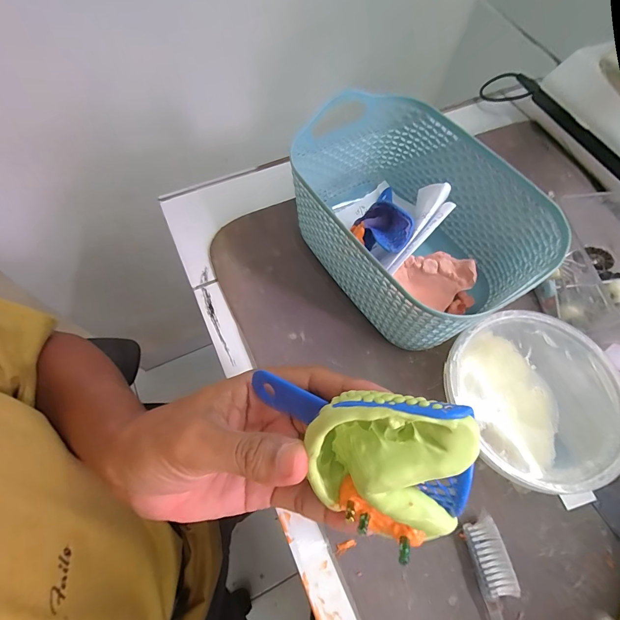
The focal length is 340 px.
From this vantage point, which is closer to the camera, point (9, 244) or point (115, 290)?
point (9, 244)

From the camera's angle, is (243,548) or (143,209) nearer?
(143,209)

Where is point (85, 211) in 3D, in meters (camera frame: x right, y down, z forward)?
(-0.335, -0.146, 0.505)

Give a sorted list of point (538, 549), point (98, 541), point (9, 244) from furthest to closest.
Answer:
point (9, 244) > point (98, 541) > point (538, 549)

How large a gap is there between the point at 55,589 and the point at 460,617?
226 millimetres

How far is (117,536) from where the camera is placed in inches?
9.85

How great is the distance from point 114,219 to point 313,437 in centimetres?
54.4

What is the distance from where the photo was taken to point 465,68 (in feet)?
1.84

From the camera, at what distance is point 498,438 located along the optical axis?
193mm

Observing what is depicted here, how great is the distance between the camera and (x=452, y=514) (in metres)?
0.13

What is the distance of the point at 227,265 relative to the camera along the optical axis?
0.917 feet

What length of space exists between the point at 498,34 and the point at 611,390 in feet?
1.86

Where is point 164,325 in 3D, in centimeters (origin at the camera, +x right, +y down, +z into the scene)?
(-32.8, 3.5, 76.6)

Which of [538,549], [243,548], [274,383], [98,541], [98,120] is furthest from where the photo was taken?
[243,548]

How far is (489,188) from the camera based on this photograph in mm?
237

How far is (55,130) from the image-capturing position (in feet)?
1.29

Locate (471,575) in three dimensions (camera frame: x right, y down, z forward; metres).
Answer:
(0.093, 0.153, 0.196)

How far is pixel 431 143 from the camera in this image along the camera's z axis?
0.844 ft

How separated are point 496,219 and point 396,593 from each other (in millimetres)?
245

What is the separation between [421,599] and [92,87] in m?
0.51

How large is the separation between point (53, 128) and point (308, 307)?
0.38 metres

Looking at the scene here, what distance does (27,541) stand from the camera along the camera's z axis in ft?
0.60

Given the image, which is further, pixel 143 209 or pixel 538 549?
pixel 143 209
